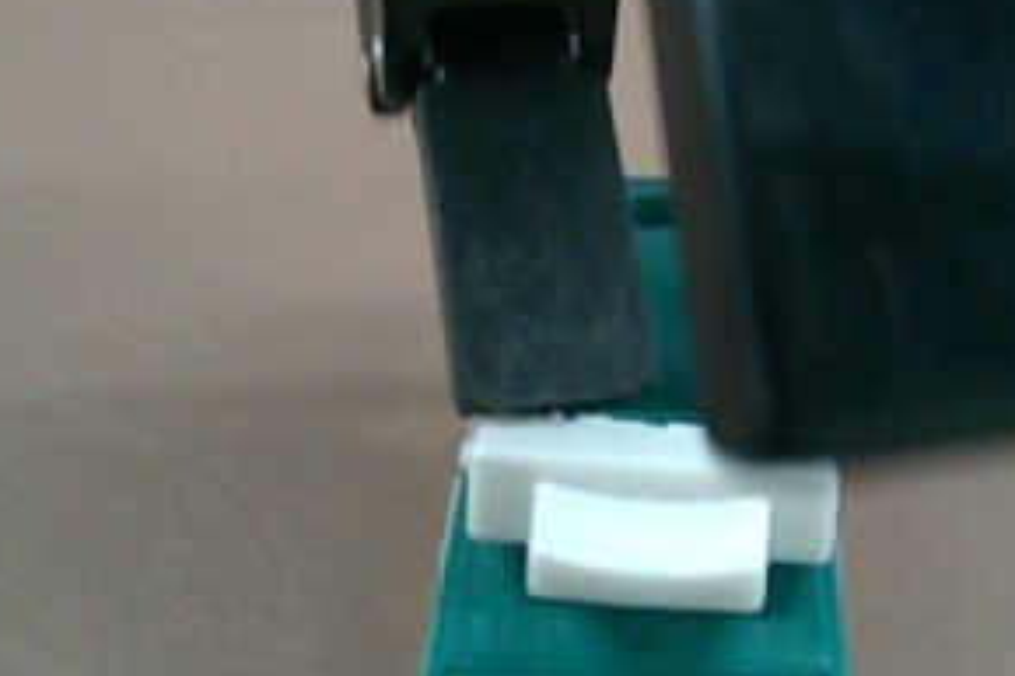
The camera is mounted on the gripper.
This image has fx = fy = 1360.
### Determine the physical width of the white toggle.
0.4 inches

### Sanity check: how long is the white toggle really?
0.9 inches

